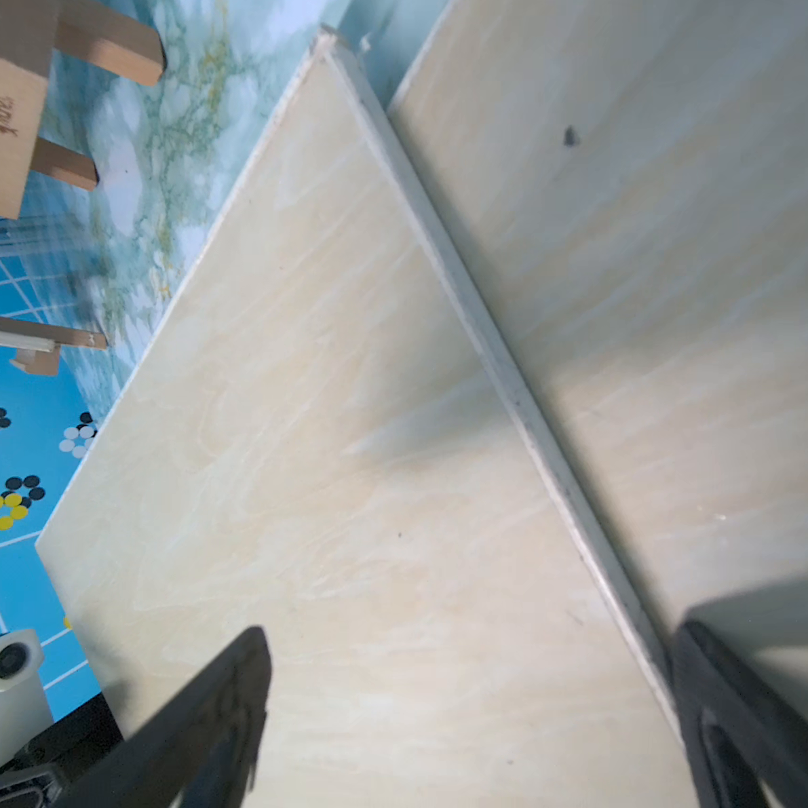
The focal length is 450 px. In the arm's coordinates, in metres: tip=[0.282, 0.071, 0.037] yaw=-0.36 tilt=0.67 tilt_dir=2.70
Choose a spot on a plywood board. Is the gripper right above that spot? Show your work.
Plywood board: at (759, 199)
Where the gripper would land: (528, 576)
Error right in the picture ~ 0.030 m
Error up in the picture ~ 0.082 m
Picture right, in the arm's axes = (cos(yaw), sin(yaw)) = (cos(-0.36), sin(-0.36)) = (0.936, -0.352)
Picture up, in the arm's axes = (-sin(yaw), cos(yaw)) = (0.352, 0.936)
Move = error right * picture right + error up * picture up = 0.030 * (0.936, -0.352) + 0.082 * (0.352, 0.936) = (0.057, 0.066) m
Goal = tip + move = (0.282, 0.071) + (0.057, 0.066) = (0.339, 0.137) m
Length of the move = sqrt(0.057**2 + 0.066**2) = 0.087 m
Lined up (within 0.02 m)? 0.087 >= 0.02, so no
